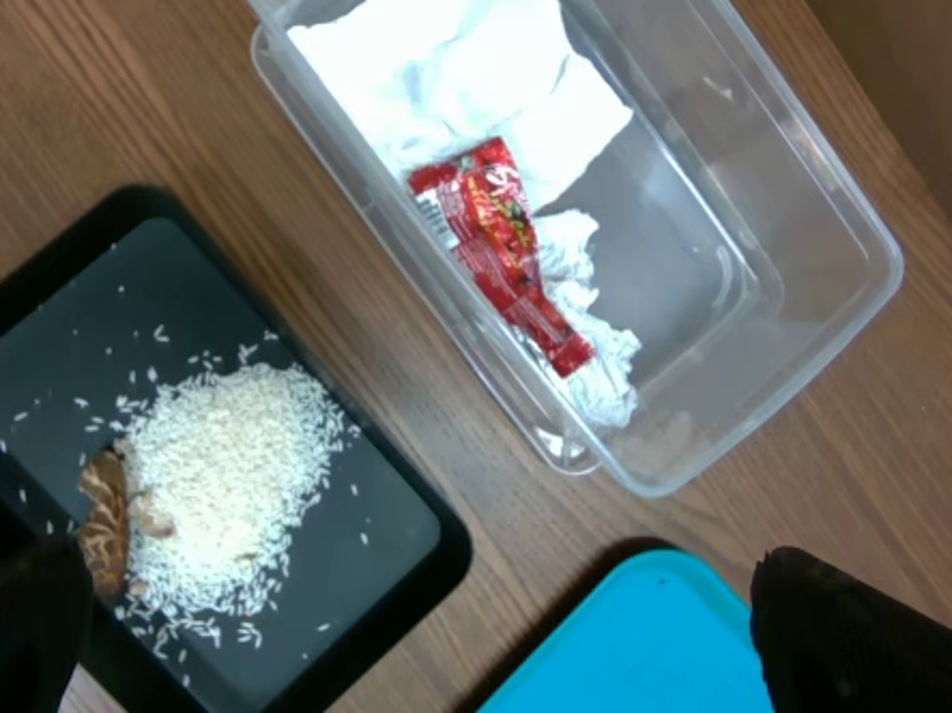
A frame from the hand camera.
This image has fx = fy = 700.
In the photo, the red wrapper is found to the right of the gripper.
The sideways correction needed to align the end effector with the black tray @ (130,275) is 0.164 m left.
Along where the gripper points, the separation between its tips and the black tray is 0.286 m.
In the gripper's forward direction, the gap from the tips to the red wrapper measures 0.301 m.
